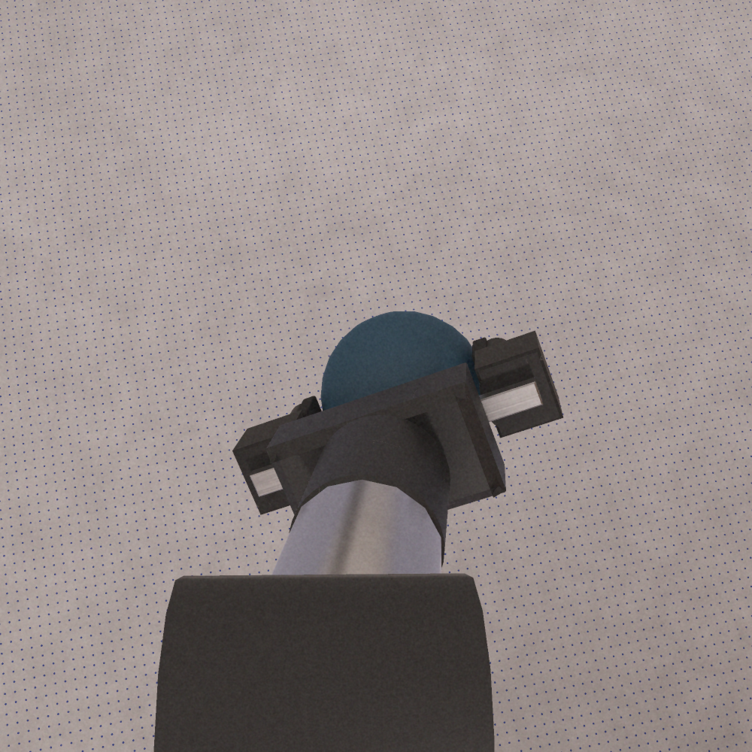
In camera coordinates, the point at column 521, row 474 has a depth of 1.35 metres.
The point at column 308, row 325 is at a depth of 1.41 metres.
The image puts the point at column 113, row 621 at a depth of 1.25 metres.
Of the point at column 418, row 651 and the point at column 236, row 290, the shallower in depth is the point at column 418, row 651.
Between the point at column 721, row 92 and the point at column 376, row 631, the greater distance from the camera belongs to the point at column 721, row 92.
